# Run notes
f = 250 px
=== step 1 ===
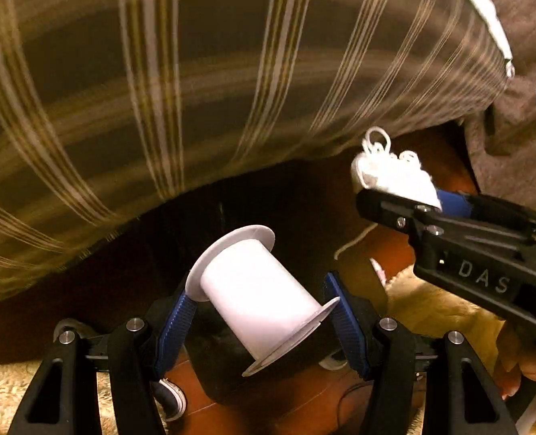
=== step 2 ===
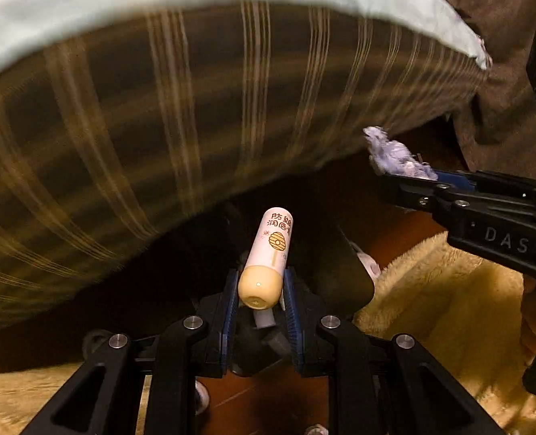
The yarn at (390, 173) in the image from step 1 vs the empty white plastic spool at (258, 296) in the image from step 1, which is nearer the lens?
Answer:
The empty white plastic spool.
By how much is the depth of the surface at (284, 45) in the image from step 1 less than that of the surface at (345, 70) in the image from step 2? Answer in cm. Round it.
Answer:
7 cm.
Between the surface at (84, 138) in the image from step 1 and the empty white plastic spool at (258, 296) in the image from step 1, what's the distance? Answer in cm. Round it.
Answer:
8 cm.
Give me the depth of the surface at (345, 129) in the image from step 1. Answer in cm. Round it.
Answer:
16 cm.
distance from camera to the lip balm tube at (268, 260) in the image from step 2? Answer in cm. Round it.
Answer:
12 cm.
